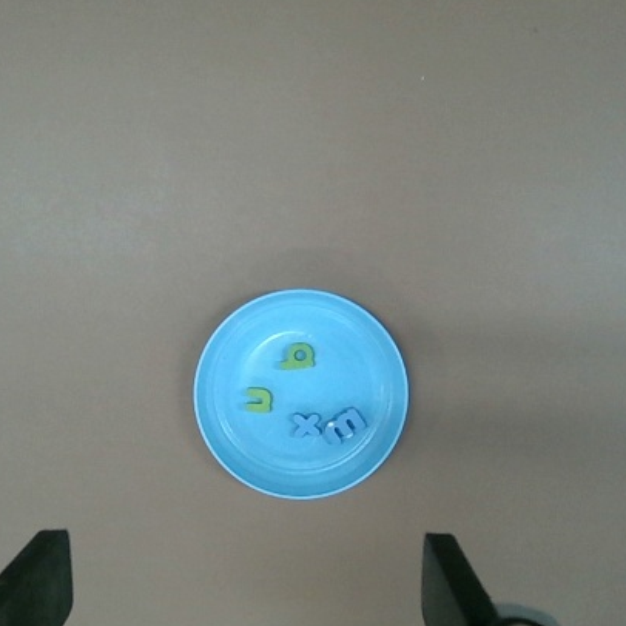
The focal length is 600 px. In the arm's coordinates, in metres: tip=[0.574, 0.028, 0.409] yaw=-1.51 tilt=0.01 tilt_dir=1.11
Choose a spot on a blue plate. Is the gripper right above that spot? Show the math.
Blue plate: pixel (301, 387)
Where the gripper would land: (279, 371)
Gap right in the image ≈ 0.021 m
Gap up in the image ≈ -0.016 m
Image right, in the arm's axes = (cos(yaw), sin(yaw)) = (cos(-1.51), sin(-1.51)) = (0.061, -0.998)
Image up, in the arm's axes = (-sin(yaw), cos(yaw)) = (0.998, 0.061)
Move = gap right × image right + gap up × image up = 0.021 × (0.061, -0.998) + (-0.016) × (0.998, 0.061) = (-0.015, -0.022) m
New position = tip + move = (0.574, 0.028) + (-0.015, -0.022) = (0.559, 0.006) m
Length of the move = √((-0.015)² + (-0.022)²) = 0.027 m
Lined up (within 0.02 m)? 0.027 ≥ 0.02, so no
